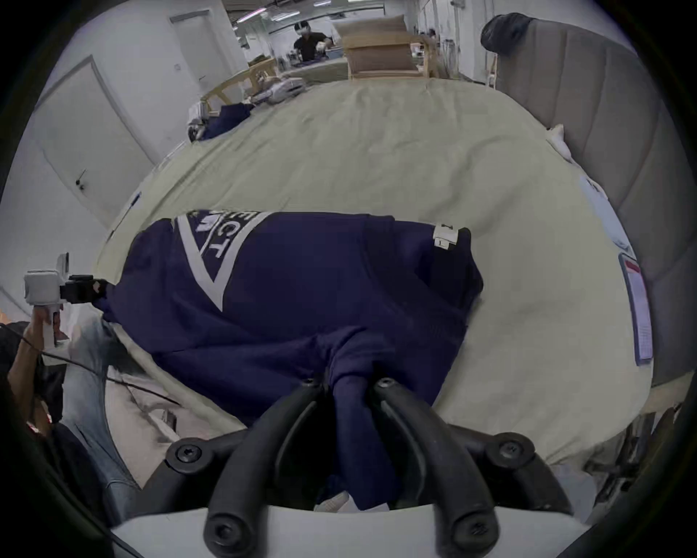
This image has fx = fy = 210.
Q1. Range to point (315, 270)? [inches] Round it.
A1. 6

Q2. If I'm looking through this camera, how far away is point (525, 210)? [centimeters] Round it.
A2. 18

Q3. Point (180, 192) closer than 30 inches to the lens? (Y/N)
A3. Y

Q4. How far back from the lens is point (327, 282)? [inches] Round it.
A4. 5

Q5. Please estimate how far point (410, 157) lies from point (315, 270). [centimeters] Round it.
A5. 22

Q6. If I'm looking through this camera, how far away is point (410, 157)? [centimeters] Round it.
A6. 25

